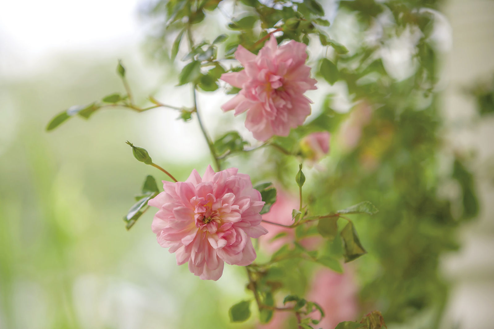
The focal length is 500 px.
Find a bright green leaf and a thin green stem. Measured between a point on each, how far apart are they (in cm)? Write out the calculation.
Bright green leaf: at (360, 208), depth ≈ 26.4 cm
Thin green stem: at (197, 112), depth ≈ 29.1 cm
Difference in the image plane ≈ 10.4 cm
Depth difference = 29.1 − 26.4 = 2.7 cm
Straight-line distance = √(difference in the image plane² + depth difference²) = √(10.4² + 2.7²) = 10.7 cm
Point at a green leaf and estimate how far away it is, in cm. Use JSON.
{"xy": [351, 243], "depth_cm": 27.3}
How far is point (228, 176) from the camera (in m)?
0.244
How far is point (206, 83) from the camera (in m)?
0.285
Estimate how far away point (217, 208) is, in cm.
24.3
